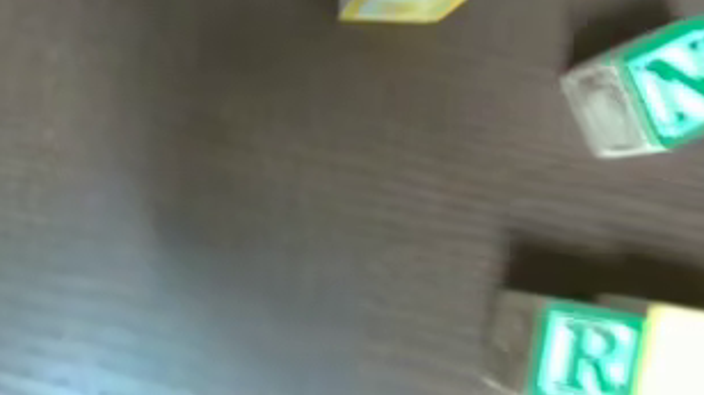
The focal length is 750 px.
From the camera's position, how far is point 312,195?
227 mm

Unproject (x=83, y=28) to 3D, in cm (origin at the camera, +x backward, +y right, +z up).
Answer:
(-21.3, -8.0, 5.1)

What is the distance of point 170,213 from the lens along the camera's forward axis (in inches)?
8.56

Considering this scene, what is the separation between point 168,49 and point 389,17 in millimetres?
66

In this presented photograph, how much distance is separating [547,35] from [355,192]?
0.250 feet

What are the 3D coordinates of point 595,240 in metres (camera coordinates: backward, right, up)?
(-0.245, 0.073, -0.014)

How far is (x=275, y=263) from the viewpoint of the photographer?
0.224 m

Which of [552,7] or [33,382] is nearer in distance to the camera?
[33,382]

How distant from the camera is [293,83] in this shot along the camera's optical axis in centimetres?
22.6

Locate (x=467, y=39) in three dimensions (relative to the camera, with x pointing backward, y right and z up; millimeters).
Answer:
(-237, 33, 48)

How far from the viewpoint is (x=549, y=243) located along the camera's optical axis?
242 millimetres

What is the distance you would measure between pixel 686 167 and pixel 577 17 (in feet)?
0.190

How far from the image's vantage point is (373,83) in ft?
0.758

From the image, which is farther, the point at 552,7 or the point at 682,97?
the point at 552,7

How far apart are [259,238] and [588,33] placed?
0.119 metres

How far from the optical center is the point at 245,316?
0.222 meters

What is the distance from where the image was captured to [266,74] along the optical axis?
224 mm

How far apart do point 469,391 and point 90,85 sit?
0.148 meters

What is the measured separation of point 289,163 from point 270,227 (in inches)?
0.79

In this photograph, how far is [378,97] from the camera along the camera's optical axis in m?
0.231
